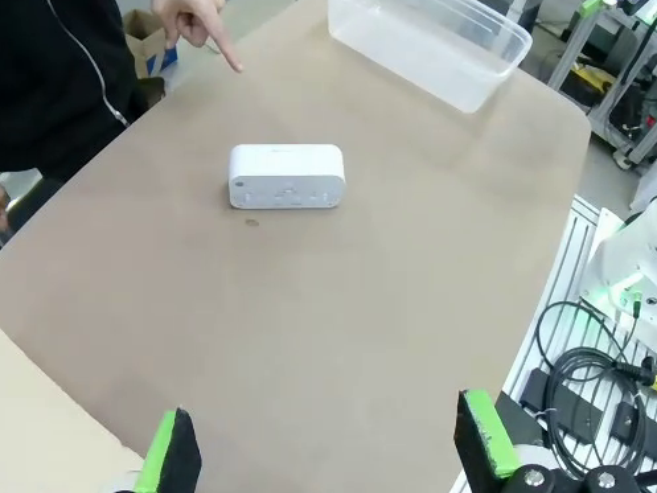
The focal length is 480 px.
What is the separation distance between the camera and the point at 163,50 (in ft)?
6.256

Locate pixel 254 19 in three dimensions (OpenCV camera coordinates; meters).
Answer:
(-0.365, -1.177, 2.264)

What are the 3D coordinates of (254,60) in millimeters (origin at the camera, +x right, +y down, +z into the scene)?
(-116, -303, 730)

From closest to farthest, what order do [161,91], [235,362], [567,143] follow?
[235,362], [567,143], [161,91]

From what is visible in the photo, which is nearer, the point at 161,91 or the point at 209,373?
the point at 209,373

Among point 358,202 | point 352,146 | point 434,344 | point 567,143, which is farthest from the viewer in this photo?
point 567,143

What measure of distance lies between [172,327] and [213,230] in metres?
0.130

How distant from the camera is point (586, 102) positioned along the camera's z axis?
2.058 m

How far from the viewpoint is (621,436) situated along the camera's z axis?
2.093 ft

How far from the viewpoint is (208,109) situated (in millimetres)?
663

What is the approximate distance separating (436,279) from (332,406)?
0.667 feet

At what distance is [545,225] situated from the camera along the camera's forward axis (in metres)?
0.648

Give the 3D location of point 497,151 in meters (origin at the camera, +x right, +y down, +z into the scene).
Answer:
(0.263, -0.149, 0.704)

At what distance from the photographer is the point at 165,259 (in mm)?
536

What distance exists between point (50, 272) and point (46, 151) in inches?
9.77

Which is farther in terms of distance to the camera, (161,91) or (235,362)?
(161,91)

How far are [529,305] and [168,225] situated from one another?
1.521ft

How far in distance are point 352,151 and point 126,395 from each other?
0.428m

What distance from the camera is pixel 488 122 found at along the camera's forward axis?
73.5cm

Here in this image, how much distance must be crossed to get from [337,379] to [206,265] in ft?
0.650

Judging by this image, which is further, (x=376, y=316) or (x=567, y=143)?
(x=567, y=143)

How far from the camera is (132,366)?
46.8cm

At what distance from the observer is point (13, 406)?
326mm
